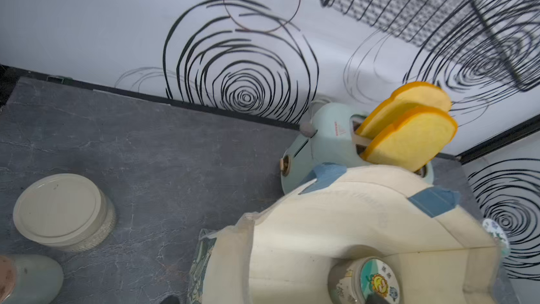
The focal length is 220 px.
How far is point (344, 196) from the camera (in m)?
0.280
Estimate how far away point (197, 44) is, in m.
0.379
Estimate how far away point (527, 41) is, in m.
0.401
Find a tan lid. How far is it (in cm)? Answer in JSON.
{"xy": [59, 214], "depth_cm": 24.9}
